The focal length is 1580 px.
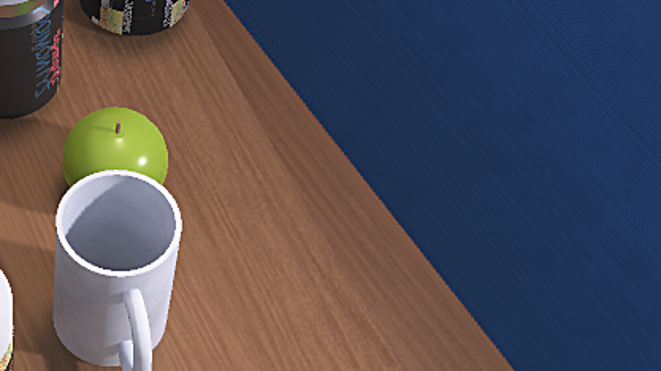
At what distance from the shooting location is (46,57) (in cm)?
95.0

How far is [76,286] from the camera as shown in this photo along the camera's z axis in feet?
2.751

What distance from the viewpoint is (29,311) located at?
0.914 meters

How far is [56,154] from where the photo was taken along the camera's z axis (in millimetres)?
977

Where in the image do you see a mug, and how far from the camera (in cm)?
(114, 240), 90.9 cm

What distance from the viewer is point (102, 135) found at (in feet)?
3.020
